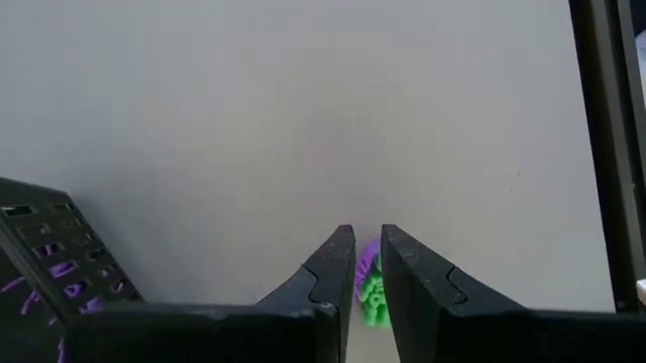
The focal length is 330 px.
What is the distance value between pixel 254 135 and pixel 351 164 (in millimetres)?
45

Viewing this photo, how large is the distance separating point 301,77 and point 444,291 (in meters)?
0.111

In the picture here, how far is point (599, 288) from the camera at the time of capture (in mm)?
170

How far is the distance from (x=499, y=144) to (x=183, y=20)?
0.505 ft

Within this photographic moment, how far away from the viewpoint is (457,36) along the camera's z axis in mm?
151

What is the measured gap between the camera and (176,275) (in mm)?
143

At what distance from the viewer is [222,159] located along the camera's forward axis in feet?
0.467

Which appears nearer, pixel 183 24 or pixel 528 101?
pixel 183 24

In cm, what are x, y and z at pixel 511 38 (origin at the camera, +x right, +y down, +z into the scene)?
(8.8, -7.0, 15.4)

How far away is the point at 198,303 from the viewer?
0.145 m

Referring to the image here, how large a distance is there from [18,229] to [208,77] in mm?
84

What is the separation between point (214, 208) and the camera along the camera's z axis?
0.143 m

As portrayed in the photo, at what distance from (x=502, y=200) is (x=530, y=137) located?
0.111 ft

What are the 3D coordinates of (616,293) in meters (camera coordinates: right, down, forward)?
(0.154, 0.058, 0.171)

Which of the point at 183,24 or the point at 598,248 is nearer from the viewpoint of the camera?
the point at 183,24

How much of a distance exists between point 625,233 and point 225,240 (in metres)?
0.201

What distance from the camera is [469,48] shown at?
0.152m

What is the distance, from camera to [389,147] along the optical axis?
5.95 inches

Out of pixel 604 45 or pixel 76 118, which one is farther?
pixel 604 45

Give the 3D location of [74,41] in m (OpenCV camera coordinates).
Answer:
(-0.103, -0.058, 0.132)

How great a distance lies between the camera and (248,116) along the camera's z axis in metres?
0.142
